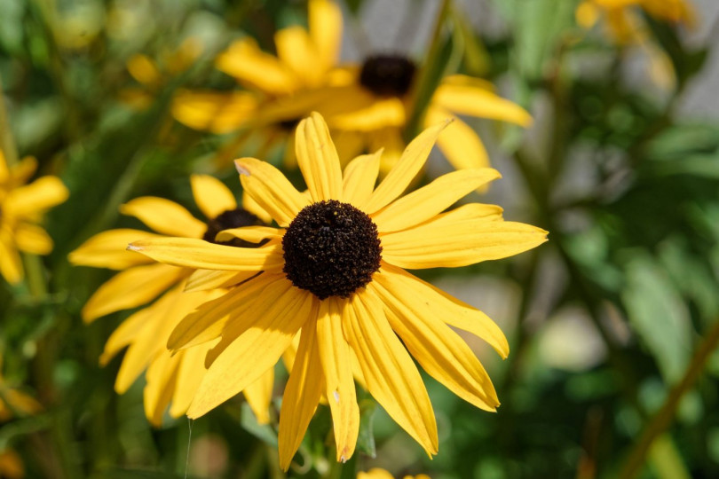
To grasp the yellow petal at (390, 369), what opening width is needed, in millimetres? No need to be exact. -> 9 mm
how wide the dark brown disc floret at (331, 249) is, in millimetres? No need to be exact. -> 18 mm
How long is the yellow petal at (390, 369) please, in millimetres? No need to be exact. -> 31 mm
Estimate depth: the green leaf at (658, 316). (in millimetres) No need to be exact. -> 349 mm
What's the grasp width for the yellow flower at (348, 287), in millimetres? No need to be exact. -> 70 mm
